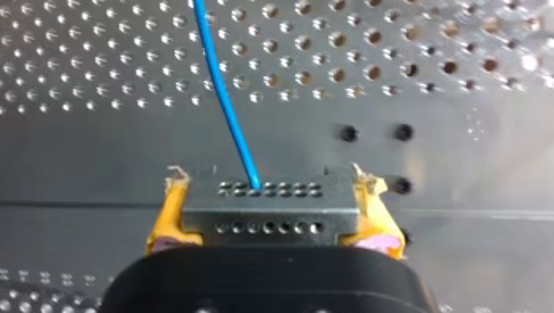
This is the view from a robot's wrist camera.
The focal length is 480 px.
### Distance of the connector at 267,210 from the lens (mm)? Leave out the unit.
112

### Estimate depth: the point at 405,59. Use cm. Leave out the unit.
29

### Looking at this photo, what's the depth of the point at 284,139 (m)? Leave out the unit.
0.31

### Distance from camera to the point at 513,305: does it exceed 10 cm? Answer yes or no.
yes

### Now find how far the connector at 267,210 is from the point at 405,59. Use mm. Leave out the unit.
204

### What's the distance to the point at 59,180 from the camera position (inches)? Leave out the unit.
15

